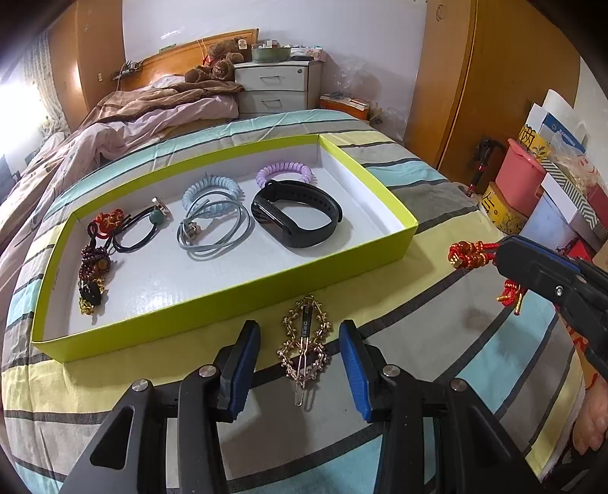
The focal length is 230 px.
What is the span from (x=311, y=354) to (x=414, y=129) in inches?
55.97

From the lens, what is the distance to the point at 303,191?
0.583 feet

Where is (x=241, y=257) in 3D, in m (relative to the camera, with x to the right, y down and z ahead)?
(-0.040, -0.006, 0.153)

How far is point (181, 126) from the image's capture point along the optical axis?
2.451ft

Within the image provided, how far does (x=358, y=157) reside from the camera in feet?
0.819

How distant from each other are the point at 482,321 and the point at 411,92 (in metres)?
1.627

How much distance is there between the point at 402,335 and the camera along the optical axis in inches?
4.88

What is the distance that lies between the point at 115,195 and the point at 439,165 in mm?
985

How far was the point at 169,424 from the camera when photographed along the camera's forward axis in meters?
0.088

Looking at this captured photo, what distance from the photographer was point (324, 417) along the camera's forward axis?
0.097m

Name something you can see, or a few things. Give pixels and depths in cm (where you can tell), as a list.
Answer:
- striped bed (437, 342): 12.0 cm
- gold hair clip (305, 342): 12.1 cm
- green tray (236, 300): 11.2 cm
- red knotted cord (469, 255)

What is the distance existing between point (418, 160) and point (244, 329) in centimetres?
28.9

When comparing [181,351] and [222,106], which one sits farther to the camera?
[222,106]

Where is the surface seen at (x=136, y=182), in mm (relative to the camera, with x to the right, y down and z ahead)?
(-157, -79, 172)

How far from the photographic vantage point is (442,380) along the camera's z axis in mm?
105

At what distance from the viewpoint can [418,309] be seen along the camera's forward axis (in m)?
0.134

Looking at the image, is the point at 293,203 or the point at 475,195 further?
the point at 475,195
